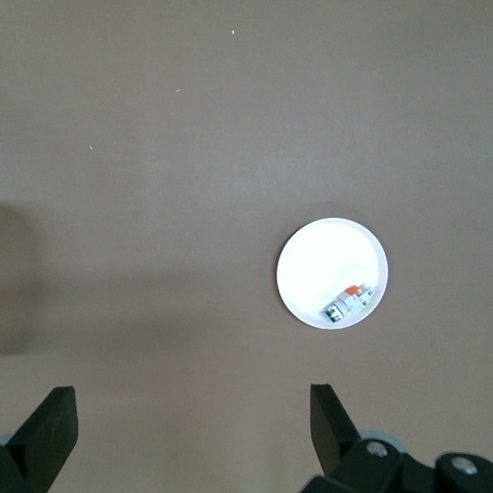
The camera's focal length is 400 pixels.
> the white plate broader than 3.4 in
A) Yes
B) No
A
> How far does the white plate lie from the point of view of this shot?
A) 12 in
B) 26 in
B
